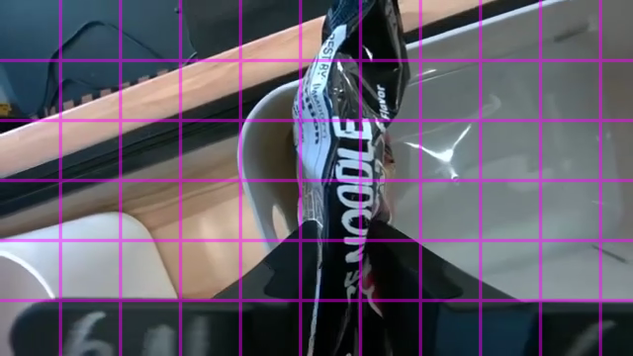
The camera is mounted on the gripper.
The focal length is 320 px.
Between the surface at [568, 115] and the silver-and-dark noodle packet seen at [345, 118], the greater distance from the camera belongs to the surface at [568, 115].
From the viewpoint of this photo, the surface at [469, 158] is 179 mm away.
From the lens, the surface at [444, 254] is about 189 mm away.
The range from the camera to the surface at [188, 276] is 196 mm.
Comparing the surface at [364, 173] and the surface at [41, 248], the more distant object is the surface at [41, 248].
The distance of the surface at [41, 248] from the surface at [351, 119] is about 123 mm.
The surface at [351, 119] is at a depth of 88 mm.
